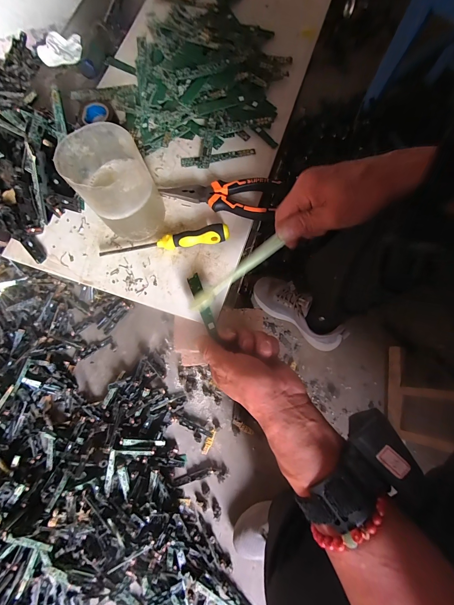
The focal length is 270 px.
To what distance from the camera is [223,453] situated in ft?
2.149

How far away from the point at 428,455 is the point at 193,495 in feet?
1.799

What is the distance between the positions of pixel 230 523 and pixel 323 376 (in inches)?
15.92

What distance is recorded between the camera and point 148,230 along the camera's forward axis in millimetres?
320

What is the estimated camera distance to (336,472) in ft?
0.691

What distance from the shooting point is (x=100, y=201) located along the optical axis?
0.267 meters

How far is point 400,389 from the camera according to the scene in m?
0.631

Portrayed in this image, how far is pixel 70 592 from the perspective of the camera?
1.892 ft

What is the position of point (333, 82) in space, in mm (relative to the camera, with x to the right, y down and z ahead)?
(338, -695, 858)

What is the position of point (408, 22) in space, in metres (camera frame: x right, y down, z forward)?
(0.325, -0.502, 0.487)

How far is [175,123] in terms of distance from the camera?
0.372m

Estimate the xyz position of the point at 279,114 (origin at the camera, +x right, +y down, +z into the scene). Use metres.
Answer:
(0.073, -0.259, 0.373)

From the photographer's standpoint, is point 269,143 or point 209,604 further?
point 209,604

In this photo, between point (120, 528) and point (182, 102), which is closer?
point (182, 102)

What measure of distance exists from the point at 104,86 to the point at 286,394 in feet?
1.629

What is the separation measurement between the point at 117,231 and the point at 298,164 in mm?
602

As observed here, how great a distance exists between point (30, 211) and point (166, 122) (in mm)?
212

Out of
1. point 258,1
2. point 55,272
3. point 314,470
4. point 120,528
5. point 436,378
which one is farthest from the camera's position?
point 436,378

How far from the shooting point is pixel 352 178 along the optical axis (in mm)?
243

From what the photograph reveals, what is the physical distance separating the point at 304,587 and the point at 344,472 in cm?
15.9

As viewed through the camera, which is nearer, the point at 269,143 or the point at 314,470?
the point at 314,470

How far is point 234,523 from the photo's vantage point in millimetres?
619

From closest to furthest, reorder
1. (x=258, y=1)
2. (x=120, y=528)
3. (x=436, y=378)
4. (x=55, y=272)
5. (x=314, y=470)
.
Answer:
1. (x=314, y=470)
2. (x=55, y=272)
3. (x=258, y=1)
4. (x=120, y=528)
5. (x=436, y=378)
